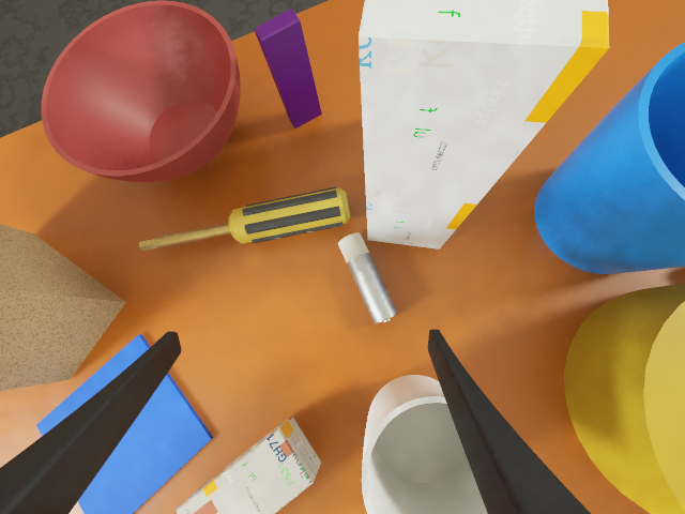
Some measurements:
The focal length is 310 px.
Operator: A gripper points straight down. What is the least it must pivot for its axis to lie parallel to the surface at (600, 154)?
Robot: 4°.
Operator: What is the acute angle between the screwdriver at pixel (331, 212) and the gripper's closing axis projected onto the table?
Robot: 9°.
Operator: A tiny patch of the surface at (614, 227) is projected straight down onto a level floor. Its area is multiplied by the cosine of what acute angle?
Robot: 86°.
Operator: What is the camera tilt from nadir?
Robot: 14°.
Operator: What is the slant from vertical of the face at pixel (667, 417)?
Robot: 90°.
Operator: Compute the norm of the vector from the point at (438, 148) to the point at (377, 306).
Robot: 9.6cm.
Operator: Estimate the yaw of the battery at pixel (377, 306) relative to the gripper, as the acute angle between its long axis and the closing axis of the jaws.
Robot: 67°.
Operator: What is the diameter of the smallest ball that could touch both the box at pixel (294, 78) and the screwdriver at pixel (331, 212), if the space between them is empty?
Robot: 5.3cm.
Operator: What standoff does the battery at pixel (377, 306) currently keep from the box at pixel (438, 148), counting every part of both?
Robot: 0.3cm.
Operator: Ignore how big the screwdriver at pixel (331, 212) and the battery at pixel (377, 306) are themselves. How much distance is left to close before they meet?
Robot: 0.8cm.
